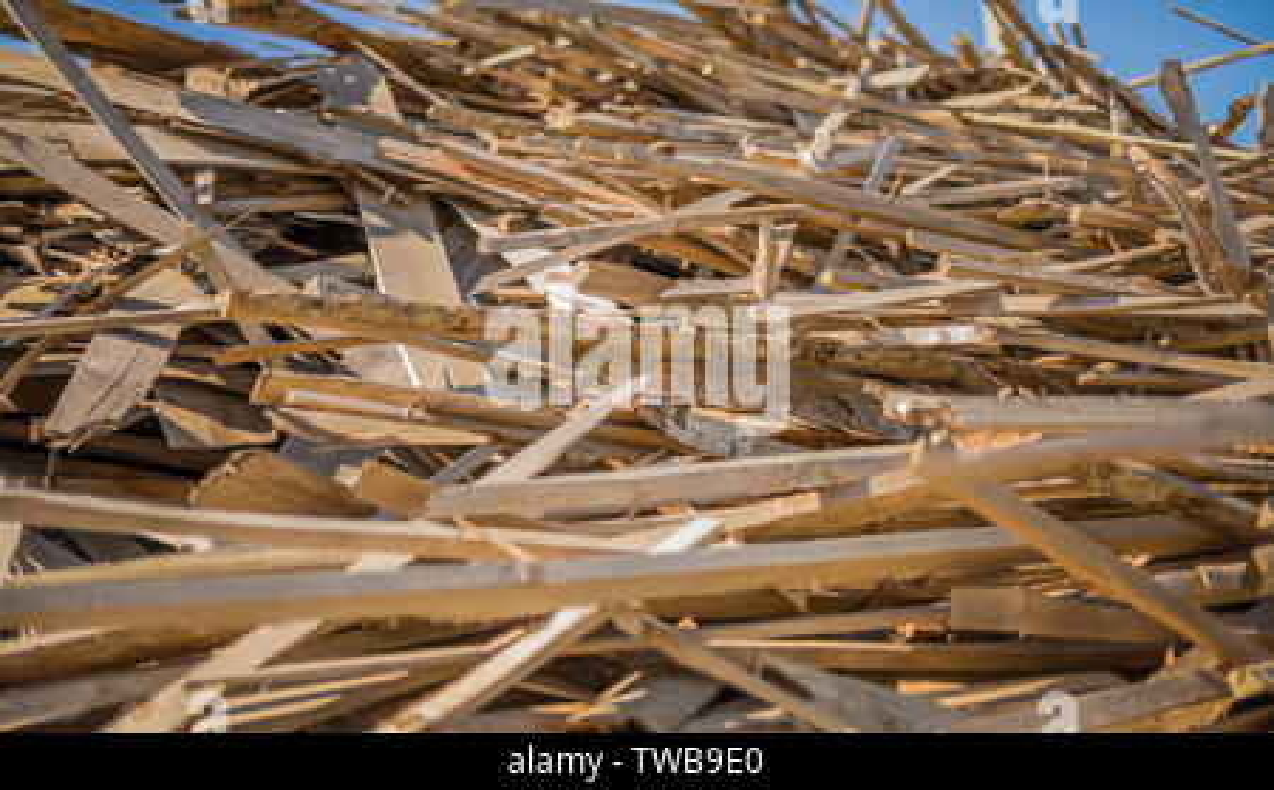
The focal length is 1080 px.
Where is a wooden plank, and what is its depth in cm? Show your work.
Location: (1207, 162)
Edge pixels: (1167, 60), (1247, 276)
Size in the image = √((1247 − 1167)² + (276 − 60)²) = 230 px
Real size ≈ 47.4 cm
Depth = focal length × real size / size in the image = 1080 × 47.4 / 230 = 222.6 cm
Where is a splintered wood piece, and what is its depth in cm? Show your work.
Location: (528, 649)
Edge pixels: (383, 729), (720, 525)
Size in the image = √((720 − 383)² + (729 − 525)²) = 394 px
Real size ≈ 55.7 cm
Depth = focal length × real size / size in the image = 1080 × 55.7 / 394 = 152.7 cm
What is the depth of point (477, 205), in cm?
289.5
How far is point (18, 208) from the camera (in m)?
2.743
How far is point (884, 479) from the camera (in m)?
1.662
